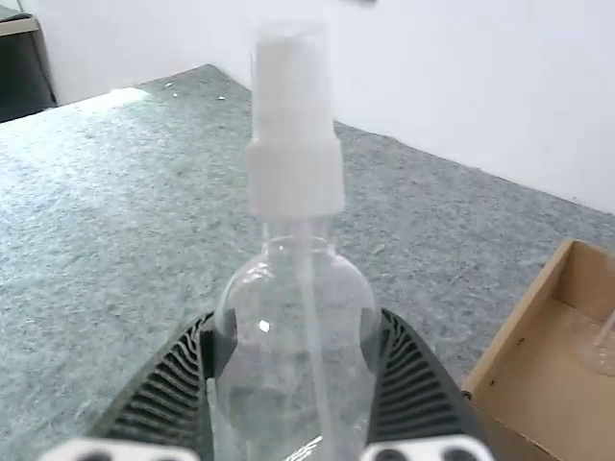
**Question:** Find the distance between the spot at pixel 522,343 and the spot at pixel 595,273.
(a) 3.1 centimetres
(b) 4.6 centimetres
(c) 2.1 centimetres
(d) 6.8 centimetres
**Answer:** (d)

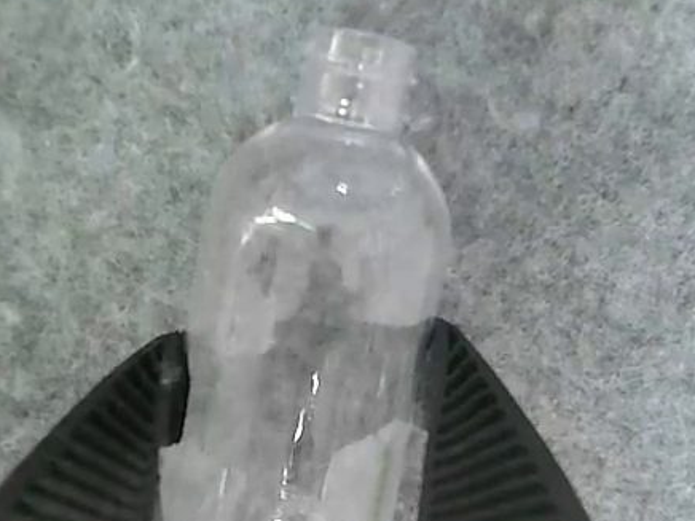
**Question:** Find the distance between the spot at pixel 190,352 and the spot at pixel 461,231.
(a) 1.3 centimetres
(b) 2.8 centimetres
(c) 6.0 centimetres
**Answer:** (c)

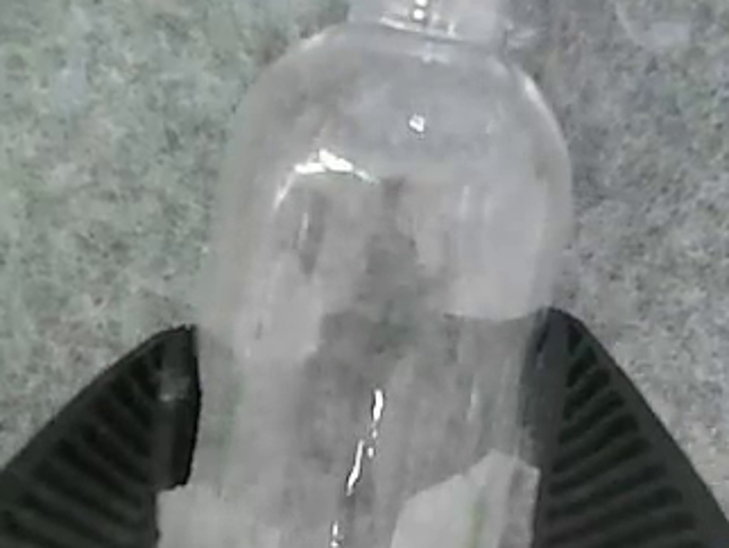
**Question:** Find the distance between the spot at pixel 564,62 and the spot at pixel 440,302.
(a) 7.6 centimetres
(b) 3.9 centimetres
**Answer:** (b)

